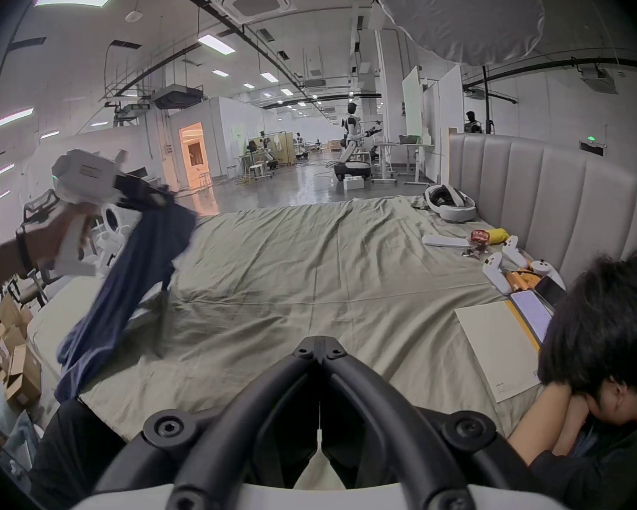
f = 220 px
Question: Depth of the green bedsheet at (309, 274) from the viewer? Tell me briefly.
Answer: About 0.55 metres from the camera.

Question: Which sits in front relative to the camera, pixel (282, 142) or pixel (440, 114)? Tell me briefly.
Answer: Pixel (440, 114), it seems.

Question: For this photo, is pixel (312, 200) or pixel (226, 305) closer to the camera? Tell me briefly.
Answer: It's pixel (226, 305).

